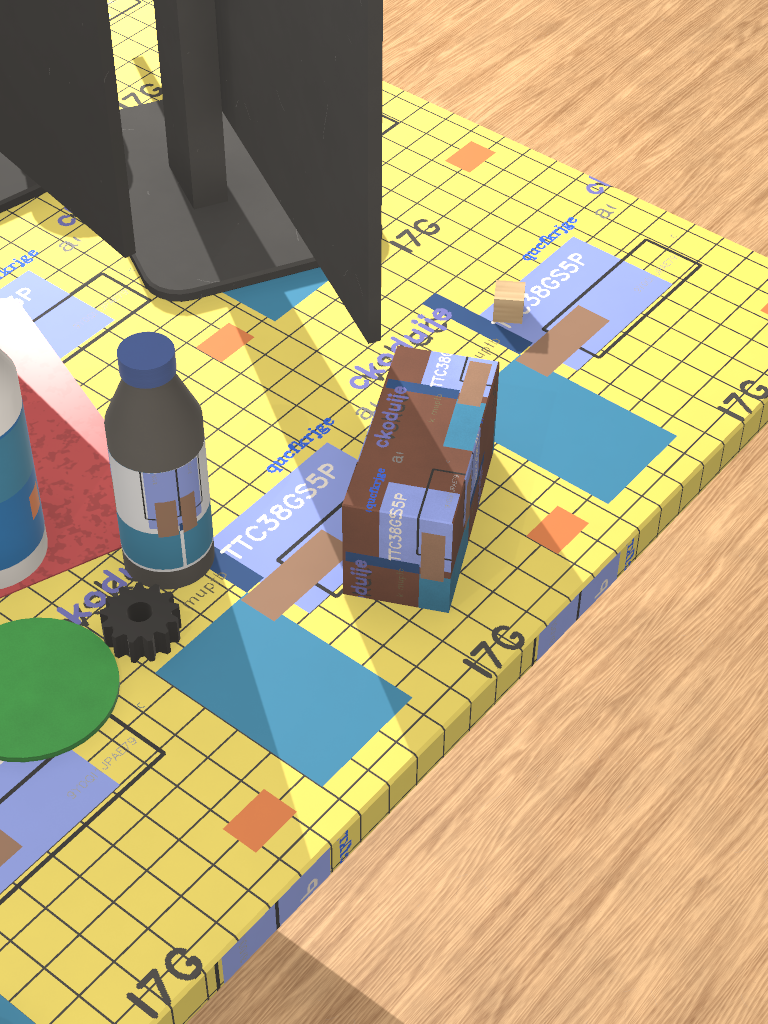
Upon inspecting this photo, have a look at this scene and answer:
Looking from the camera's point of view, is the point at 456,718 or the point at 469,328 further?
the point at 469,328

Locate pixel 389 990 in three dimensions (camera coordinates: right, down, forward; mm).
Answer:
(5, 425, 1661)

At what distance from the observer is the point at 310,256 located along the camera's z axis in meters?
1.261

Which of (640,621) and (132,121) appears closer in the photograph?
(132,121)

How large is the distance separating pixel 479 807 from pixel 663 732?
8.15 inches

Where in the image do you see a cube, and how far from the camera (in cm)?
(509, 301), 121.7 cm

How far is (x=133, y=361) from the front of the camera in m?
0.964

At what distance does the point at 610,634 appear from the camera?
1948mm

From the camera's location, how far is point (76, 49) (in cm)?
104.4

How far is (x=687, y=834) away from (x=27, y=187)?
88.9 cm

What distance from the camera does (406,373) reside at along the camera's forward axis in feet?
3.558

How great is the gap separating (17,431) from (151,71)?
519 millimetres

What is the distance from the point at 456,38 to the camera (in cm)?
273.1

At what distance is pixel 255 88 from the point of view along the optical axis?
116.4cm

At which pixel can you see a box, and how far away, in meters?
(419, 479), 1.025 meters

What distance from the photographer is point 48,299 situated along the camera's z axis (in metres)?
1.243

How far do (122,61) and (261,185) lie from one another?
207 mm

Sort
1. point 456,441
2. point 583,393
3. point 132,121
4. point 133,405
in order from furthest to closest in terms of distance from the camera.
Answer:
point 132,121
point 583,393
point 456,441
point 133,405

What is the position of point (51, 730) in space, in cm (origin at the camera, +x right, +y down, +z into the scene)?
(-17.6, 11.6, 99.2)
